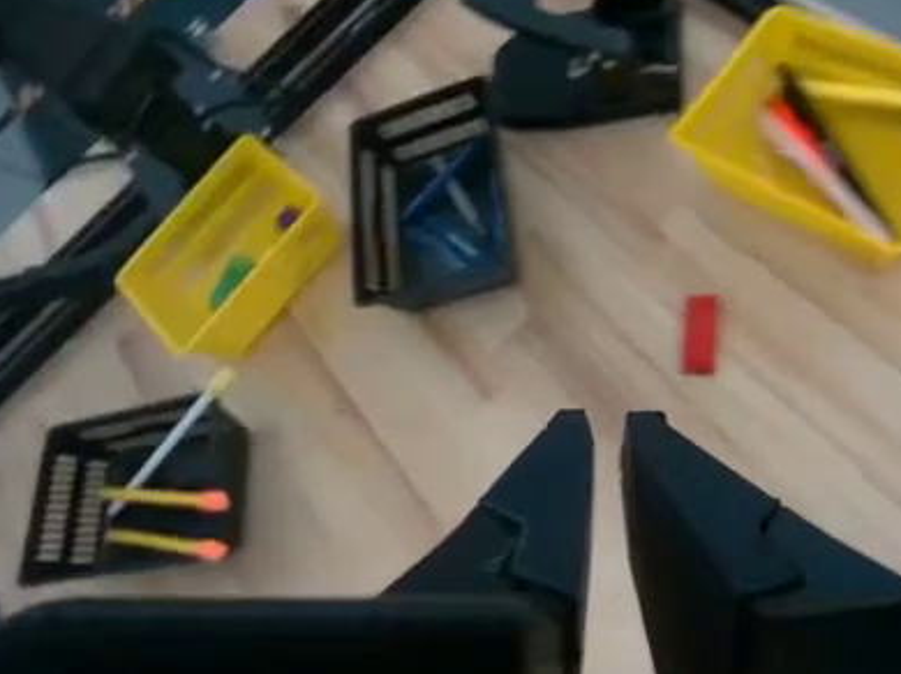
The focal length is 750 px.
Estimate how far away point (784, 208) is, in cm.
44.0
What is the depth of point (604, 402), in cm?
46.4
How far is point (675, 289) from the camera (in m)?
0.477
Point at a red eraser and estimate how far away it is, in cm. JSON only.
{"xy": [698, 352], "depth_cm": 45.1}
